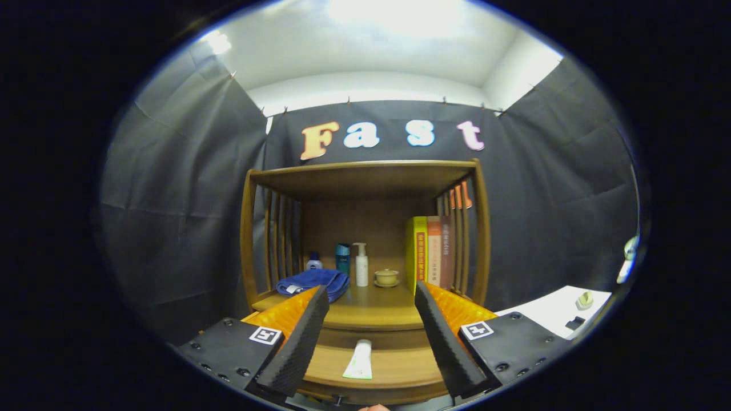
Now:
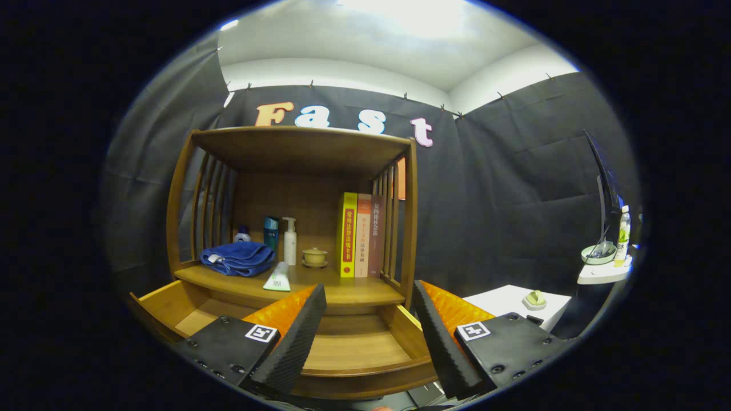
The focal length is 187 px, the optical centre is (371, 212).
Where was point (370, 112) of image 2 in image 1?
[416, 122]
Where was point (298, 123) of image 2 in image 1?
[348, 143]
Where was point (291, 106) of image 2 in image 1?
[336, 126]
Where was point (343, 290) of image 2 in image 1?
hidden
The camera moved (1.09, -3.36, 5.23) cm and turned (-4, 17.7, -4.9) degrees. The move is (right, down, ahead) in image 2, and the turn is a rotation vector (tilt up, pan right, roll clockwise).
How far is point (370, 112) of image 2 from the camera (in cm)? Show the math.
Same point in image 1: (416, 122)
Lens distortion: too large to triangulate
Depth by eye ~ 113.8 cm
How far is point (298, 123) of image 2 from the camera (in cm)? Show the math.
Same point in image 1: (348, 143)
Lens distortion: too large to triangulate
Depth by eye ~ 98.8 cm
